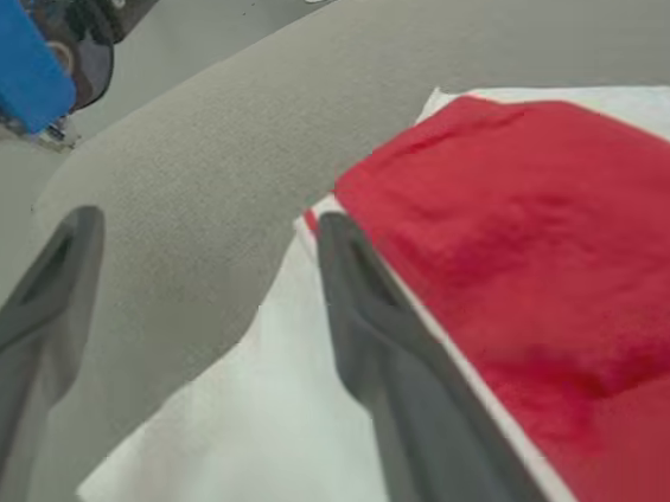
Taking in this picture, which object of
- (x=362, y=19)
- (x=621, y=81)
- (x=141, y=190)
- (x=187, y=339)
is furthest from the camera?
(x=362, y=19)

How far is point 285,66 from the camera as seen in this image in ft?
1.32

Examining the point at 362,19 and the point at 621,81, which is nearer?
the point at 621,81

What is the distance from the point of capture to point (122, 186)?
0.35 metres

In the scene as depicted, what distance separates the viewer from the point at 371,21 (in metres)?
0.42

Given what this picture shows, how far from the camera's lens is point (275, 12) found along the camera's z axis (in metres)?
1.51

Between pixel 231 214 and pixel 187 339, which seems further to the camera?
pixel 231 214

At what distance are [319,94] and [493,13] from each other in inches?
4.91

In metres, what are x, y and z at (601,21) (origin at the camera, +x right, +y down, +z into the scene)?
(0.146, -0.129, 0.344)

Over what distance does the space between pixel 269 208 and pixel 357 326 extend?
0.21 metres

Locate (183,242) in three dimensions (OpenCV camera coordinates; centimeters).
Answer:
(-7.9, -0.4, 29.3)

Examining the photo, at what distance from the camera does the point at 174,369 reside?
0.778 ft

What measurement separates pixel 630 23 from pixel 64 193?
1.149ft

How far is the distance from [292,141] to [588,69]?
15.2 cm

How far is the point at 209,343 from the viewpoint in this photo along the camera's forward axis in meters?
0.24

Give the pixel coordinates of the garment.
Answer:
(588, 274)

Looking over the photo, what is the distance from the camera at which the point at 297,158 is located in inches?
12.33

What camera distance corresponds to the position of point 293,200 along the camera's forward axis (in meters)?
0.29
